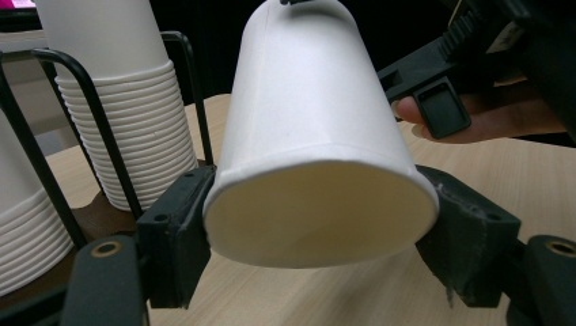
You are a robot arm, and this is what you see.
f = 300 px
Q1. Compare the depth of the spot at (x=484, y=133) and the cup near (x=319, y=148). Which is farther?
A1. spot at (x=484, y=133)

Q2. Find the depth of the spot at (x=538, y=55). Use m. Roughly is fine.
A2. 0.12

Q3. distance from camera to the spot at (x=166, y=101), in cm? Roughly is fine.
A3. 20

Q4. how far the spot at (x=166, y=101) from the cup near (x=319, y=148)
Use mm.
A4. 176

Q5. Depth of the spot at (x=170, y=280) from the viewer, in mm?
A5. 67

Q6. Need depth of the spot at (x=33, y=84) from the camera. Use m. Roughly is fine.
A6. 1.22

